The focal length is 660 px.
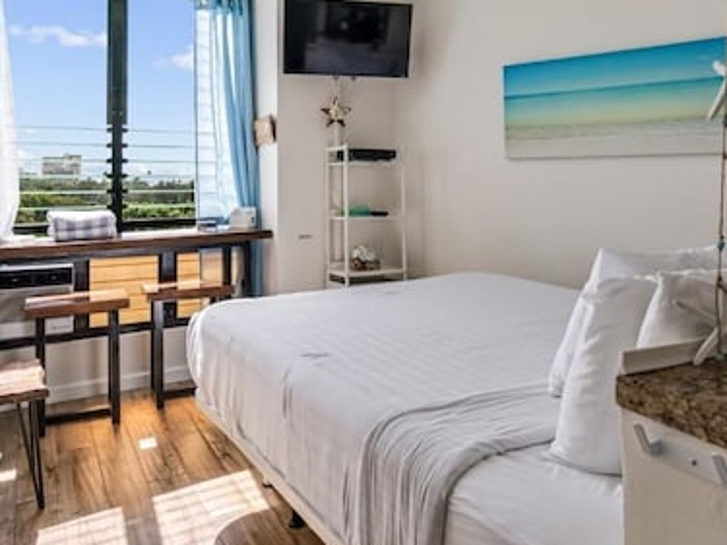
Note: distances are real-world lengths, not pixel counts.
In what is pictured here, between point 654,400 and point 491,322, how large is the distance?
191cm

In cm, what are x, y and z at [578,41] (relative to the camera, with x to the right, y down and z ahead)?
(119, -127, 351)

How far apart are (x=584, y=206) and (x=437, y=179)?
115 centimetres

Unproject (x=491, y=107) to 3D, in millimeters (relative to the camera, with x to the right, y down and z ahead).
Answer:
(795, -1024, 3997)

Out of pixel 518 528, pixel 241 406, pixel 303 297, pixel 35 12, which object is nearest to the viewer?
pixel 518 528

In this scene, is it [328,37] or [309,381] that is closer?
[309,381]

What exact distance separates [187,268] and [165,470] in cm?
162

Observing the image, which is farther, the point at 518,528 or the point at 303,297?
the point at 303,297

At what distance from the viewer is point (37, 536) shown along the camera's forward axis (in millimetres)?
2617

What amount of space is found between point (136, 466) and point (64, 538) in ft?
2.05

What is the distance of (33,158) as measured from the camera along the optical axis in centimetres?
407

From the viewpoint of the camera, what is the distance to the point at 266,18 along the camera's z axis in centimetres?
426

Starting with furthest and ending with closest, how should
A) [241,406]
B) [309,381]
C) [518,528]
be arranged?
[241,406]
[309,381]
[518,528]

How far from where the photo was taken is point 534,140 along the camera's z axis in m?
3.74

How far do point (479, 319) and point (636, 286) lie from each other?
53.2 inches

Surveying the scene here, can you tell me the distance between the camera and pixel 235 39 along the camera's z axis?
4.41 meters

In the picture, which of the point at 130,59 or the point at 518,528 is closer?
the point at 518,528

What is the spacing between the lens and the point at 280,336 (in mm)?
2525

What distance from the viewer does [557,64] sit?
11.8 feet

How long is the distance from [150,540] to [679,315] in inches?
86.8

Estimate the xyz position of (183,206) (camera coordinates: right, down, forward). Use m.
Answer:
(-1.21, -0.45, 4.53)

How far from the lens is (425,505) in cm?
138

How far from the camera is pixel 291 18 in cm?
395
